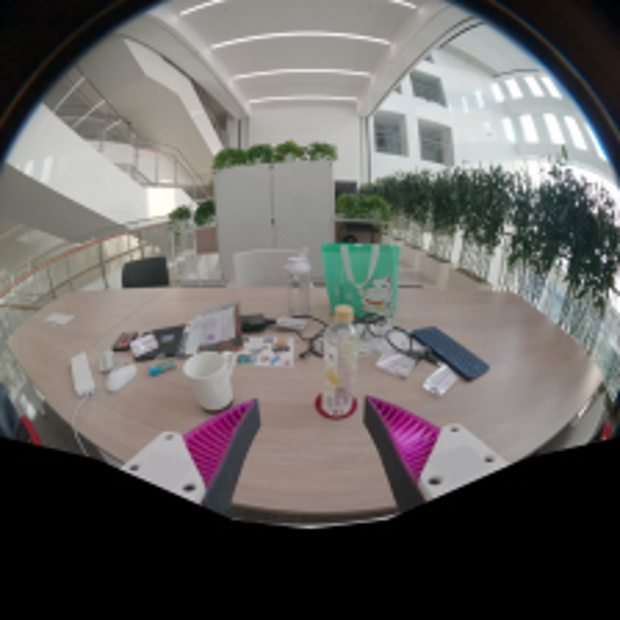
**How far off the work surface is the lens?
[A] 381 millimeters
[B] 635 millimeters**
[A] 381 millimeters

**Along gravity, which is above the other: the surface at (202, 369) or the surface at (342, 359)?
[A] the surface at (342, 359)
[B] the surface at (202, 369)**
[A] the surface at (342, 359)

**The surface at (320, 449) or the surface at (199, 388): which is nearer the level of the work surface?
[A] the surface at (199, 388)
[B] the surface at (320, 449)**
[B] the surface at (320, 449)

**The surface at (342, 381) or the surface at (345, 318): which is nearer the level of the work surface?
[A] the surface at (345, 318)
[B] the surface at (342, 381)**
[B] the surface at (342, 381)

